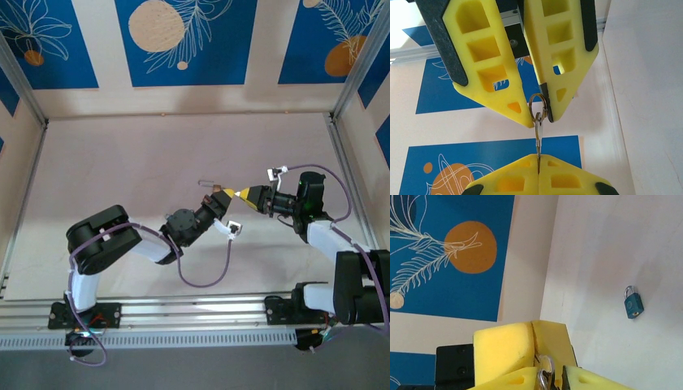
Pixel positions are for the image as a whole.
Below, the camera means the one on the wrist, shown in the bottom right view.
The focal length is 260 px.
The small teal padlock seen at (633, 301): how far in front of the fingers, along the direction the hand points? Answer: approx. 212 millimetres
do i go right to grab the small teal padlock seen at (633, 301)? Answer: yes
